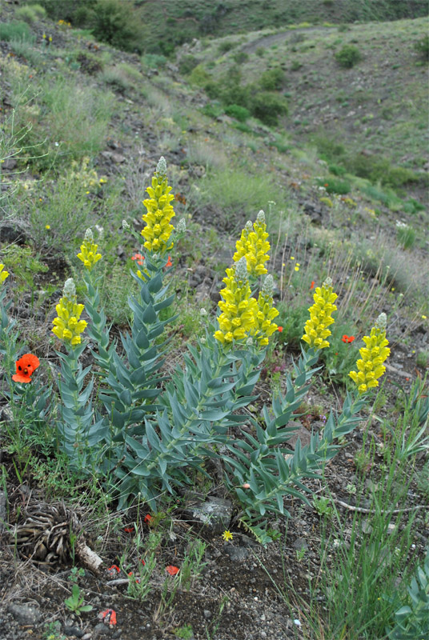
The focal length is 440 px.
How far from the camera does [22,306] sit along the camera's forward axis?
3006 mm

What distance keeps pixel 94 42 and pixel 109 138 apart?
9315 millimetres

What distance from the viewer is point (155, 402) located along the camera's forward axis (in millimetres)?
2535

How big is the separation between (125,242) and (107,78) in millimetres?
7570

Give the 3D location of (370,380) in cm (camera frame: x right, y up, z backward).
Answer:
(80, -31, -221)

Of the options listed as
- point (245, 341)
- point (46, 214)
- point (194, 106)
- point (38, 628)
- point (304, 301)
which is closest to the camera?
point (38, 628)

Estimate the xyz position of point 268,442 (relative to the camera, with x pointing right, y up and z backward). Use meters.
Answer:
(0.27, -0.61, -2.19)

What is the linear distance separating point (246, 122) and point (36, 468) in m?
15.9

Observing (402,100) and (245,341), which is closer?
(245,341)

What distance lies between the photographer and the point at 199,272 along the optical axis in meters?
4.53

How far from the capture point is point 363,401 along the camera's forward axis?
2.18 meters

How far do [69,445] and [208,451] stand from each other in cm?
65

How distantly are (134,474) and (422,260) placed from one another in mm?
6705

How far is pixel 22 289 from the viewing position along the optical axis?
300 centimetres

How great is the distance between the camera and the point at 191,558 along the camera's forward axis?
80.7 inches

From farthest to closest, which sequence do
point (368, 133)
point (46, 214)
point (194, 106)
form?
point (368, 133)
point (194, 106)
point (46, 214)

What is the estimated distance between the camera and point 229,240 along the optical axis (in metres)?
5.46

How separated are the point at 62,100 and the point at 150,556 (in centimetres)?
585

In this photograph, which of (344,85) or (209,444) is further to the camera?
(344,85)

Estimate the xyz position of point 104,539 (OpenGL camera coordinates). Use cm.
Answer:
(-49, -98, -195)

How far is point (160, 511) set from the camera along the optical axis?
2.13m

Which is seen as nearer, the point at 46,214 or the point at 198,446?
the point at 198,446

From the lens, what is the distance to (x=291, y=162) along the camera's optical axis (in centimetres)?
1248
